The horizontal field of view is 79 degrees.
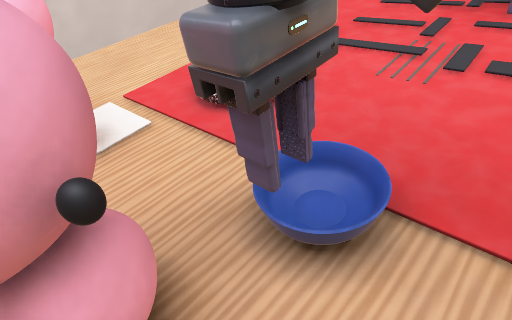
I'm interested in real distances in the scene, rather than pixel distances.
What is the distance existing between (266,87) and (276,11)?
39 millimetres

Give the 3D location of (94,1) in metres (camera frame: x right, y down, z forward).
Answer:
(-1.110, -1.090, 2.152)

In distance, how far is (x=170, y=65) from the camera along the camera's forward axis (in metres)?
0.803

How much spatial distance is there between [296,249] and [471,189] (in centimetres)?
20.5

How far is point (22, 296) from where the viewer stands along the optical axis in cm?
18.0

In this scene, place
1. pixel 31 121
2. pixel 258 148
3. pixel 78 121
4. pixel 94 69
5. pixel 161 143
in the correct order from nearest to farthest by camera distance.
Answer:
pixel 31 121
pixel 78 121
pixel 258 148
pixel 161 143
pixel 94 69

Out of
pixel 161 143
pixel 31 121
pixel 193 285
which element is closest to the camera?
pixel 31 121

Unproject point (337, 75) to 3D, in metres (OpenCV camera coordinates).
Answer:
(0.159, -0.165, 0.611)

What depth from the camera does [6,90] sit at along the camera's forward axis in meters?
0.127

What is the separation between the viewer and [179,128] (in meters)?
0.547

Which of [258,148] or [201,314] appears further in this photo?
[201,314]

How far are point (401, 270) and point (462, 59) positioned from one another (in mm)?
476

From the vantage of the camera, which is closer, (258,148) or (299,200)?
(258,148)

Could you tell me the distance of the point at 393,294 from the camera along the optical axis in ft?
0.897

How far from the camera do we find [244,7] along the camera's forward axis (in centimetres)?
16.0

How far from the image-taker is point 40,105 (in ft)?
0.453

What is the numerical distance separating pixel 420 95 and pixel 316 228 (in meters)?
0.327

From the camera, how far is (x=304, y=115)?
0.779 ft

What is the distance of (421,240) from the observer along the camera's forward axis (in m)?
0.311

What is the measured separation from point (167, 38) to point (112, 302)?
95.0cm

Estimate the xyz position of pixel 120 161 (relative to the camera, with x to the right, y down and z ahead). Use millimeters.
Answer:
(-213, 2, 492)

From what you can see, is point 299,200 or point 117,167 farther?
point 117,167

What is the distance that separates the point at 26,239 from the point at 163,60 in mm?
773
